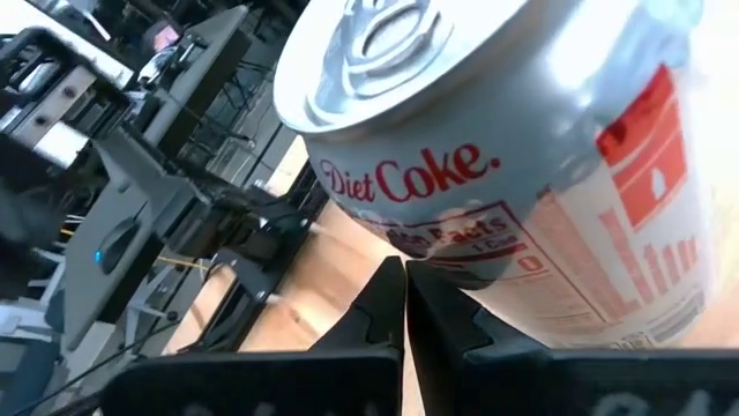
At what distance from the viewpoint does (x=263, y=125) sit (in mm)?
2915

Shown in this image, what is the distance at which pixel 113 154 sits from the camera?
17.35 inches

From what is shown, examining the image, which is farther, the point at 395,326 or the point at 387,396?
the point at 395,326

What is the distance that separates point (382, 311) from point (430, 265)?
25mm

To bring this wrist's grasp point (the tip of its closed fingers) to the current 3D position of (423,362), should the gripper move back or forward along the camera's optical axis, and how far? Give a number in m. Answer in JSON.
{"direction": "back", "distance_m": 0.027}

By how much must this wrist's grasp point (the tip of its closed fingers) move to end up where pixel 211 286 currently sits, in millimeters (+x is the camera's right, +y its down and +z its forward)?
(-280, 109, 501)

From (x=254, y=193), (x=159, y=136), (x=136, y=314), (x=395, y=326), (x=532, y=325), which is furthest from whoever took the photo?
(x=136, y=314)

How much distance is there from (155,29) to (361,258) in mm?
1107

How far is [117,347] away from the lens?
268.6 centimetres

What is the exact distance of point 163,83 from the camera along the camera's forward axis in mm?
829

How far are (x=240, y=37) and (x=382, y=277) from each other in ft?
2.750

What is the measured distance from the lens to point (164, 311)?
2504mm

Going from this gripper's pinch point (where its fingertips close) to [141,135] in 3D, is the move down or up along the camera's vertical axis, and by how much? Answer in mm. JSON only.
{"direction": "up", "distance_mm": 109}

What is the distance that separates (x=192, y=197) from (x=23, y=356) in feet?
9.194

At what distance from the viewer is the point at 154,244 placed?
795mm

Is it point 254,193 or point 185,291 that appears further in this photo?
point 185,291

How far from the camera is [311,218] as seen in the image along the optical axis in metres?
0.501

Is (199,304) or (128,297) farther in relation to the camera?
(128,297)

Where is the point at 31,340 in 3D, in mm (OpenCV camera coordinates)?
(-2128, 816, 2286)

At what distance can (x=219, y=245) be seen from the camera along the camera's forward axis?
445mm

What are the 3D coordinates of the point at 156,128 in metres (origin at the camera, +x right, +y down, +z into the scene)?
(-0.444, -0.159, 0.749)

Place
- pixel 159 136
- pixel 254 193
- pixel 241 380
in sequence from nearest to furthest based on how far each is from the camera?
pixel 241 380 < pixel 254 193 < pixel 159 136

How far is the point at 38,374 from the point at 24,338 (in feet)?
0.947

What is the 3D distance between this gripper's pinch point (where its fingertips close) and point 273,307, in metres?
0.417

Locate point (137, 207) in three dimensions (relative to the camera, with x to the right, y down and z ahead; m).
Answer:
(-0.541, -0.001, 0.840)

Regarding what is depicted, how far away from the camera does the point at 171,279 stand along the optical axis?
271.1cm

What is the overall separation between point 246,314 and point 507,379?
498 millimetres
